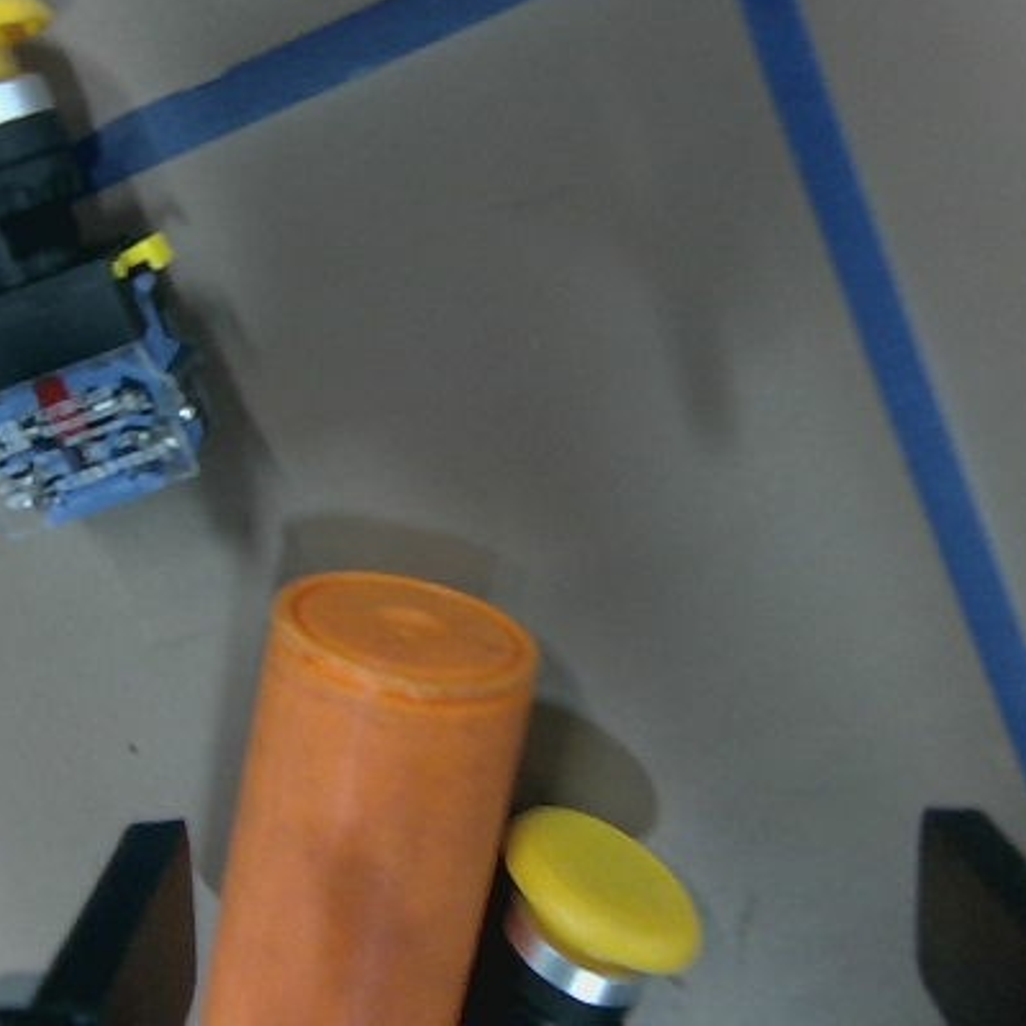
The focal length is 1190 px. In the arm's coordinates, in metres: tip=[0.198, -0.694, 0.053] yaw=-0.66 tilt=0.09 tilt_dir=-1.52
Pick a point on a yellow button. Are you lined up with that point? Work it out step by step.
Yellow button: pixel (609, 904)
Going straight down, the gripper lands at: (518, 732)
Gap right in the picture ≈ 0.016 m
Gap up in the picture ≈ -0.039 m
Picture right, in the arm's axes = (cos(yaw), sin(yaw)) = (cos(-0.66), sin(-0.66)) = (0.790, -0.613)
Picture up, in the arm's axes = (-sin(yaw), cos(yaw)) = (0.613, 0.790)
Move = gap right × picture right + gap up × picture up = 0.016 × (0.790, -0.613) + (-0.039) × (0.613, 0.790) = (-0.011, -0.041) m
Target = tip + move = (0.198, -0.694) + (-0.011, -0.041) = (0.187, -0.735) m
Distance to move = √((-0.011)² + (-0.041)²) = 0.042 m
Lined up (within 0.02 m)? 0.042 ≥ 0.02, so no
